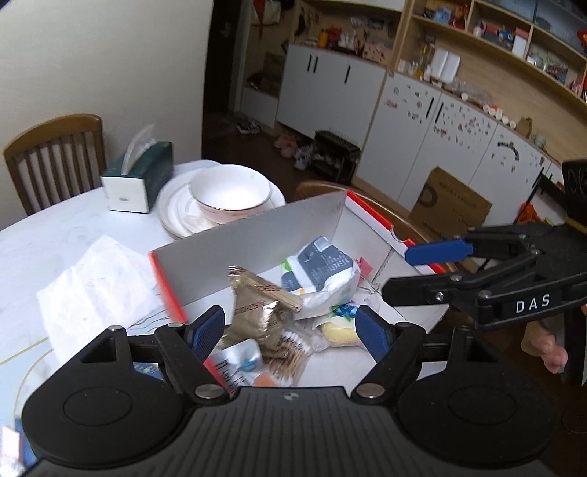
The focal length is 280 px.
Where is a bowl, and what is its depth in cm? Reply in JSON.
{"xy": [229, 192], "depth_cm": 41.1}
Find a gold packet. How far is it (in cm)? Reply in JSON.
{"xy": [261, 302], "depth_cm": 27.9}
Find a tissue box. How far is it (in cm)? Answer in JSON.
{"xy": [133, 192], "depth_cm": 40.4}
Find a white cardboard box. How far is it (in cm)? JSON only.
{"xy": [192, 265], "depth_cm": 29.3}
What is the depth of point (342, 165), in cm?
207.6
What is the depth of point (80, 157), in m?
0.832
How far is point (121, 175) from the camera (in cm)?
38.4
